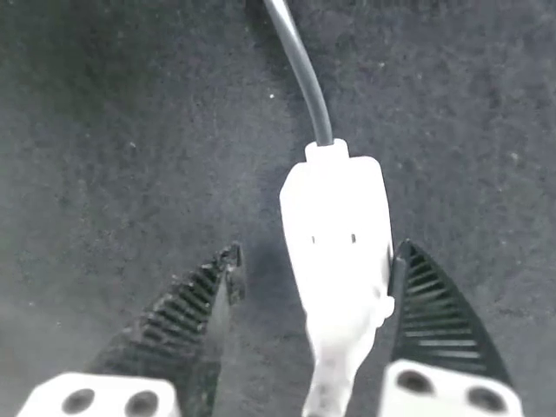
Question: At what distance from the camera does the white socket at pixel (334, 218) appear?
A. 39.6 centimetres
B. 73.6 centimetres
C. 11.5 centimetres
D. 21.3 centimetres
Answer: C

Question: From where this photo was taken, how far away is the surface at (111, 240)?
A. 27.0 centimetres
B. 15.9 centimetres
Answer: B

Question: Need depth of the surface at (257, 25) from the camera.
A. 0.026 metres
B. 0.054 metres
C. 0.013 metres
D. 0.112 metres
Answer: D

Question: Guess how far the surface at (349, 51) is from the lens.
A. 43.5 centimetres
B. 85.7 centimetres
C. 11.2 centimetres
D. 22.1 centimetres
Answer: C

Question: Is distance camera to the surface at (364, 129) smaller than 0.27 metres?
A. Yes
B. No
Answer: A

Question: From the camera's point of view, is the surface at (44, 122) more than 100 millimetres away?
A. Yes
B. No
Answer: A

